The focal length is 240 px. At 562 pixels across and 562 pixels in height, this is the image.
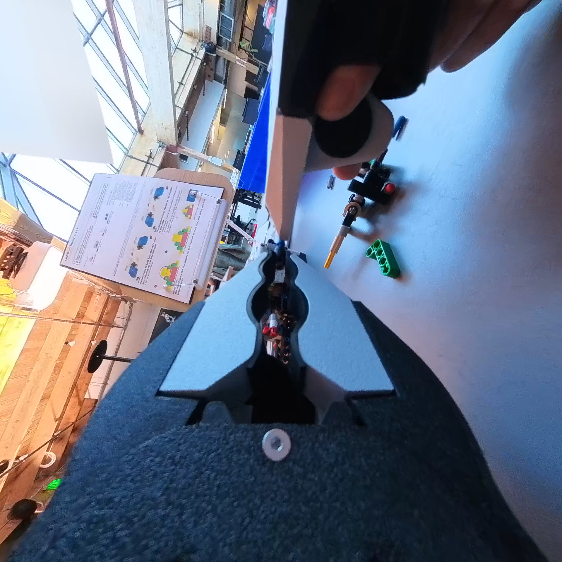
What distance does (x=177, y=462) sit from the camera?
47 millimetres

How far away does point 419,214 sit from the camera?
5.74 inches

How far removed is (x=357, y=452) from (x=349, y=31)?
12.2cm

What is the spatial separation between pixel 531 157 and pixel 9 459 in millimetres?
6758

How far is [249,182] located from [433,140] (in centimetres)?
40.8

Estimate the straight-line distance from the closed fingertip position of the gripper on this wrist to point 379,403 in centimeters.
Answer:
10.5

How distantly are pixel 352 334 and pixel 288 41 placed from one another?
0.322 feet

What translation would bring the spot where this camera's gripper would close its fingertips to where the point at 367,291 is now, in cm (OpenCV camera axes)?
(6.4, 2.2, 2.1)

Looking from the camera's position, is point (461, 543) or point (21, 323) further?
point (21, 323)

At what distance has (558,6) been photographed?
10.3 cm

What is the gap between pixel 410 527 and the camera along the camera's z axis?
0.130ft

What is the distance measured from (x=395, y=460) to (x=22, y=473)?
7581 millimetres

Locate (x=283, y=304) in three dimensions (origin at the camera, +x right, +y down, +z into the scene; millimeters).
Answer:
(2, 26, 257)

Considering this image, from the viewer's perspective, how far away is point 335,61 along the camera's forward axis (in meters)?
0.08

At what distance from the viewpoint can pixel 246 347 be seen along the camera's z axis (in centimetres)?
7.7

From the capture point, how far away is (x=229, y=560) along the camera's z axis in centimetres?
3.7

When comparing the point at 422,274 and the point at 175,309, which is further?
the point at 175,309

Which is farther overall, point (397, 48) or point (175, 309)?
point (175, 309)

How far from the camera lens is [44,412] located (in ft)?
16.09

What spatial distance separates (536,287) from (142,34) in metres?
7.16

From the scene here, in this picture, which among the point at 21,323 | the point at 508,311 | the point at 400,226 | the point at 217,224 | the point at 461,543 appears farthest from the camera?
the point at 21,323

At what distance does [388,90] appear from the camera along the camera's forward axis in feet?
0.33

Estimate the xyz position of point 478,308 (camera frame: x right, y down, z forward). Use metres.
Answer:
(0.085, 0.012, 0.102)

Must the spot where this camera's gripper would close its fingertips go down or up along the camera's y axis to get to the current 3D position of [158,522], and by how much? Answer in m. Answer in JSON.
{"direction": "down", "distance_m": 0.055}

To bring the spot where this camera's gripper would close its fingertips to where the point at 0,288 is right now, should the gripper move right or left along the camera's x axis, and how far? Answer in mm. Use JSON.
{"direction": "left", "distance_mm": 3323}

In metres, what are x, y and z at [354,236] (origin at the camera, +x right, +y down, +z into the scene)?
(0.065, -0.039, 0.209)

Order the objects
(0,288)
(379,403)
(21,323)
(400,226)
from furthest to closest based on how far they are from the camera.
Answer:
1. (21,323)
2. (0,288)
3. (400,226)
4. (379,403)
